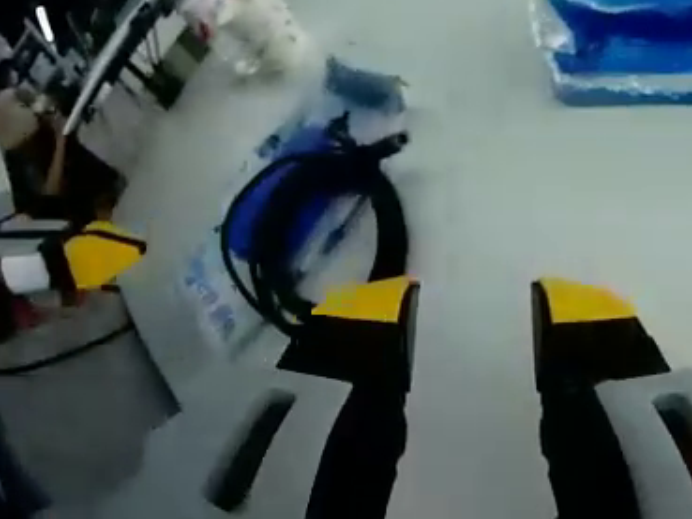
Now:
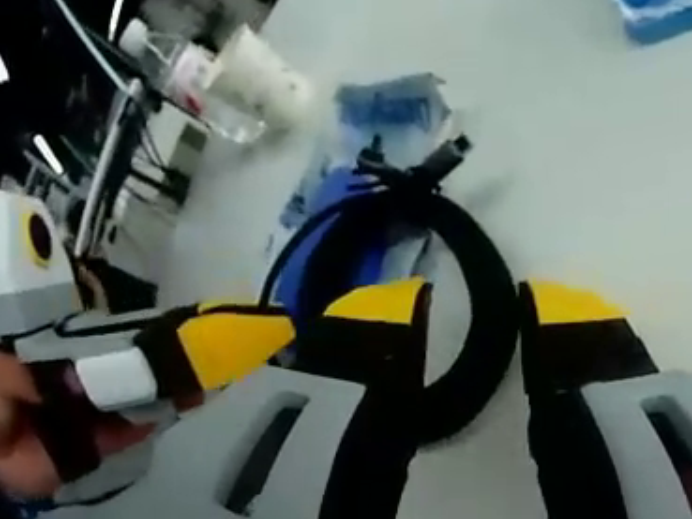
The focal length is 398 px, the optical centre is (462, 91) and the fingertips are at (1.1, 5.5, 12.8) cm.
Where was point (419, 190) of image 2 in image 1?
[365, 162]
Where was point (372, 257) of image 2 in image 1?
[318, 203]
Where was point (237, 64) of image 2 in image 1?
[251, 12]
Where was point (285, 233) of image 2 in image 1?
[259, 162]
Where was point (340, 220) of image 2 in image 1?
[303, 168]
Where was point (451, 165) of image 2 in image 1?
[391, 151]
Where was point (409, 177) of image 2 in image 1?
[361, 150]
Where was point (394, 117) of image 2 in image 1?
[364, 99]
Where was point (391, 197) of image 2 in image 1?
[343, 161]
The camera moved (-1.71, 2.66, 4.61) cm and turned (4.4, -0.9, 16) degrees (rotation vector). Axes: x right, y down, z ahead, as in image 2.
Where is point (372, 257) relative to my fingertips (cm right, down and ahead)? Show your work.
Same point in image 1: (318, 203)
Lens distortion: too large to triangulate
Depth by eye ≈ 16.1 cm
Right of the camera ≈ -4.0 cm
Down from the camera ≈ 7.3 cm
Offset = (right, down, depth) - fingertips = (-4.0, 7.3, 16.1) - (1.1, 5.5, 12.8) = (-5.1, 1.8, 3.3) cm
Would the fingertips close on that exact spot? no
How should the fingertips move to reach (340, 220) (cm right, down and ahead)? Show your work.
Same point in image 1: (303, 168)
Lens distortion: too large to triangulate
Depth by eye ≈ 16.7 cm
Right of the camera ≈ -5.5 cm
Down from the camera ≈ 5.8 cm
Offset = (right, down, depth) - fingertips = (-5.5, 5.8, 16.7) - (1.1, 5.5, 12.8) = (-6.6, 0.3, 3.9) cm
Would the fingertips close on that exact spot? no
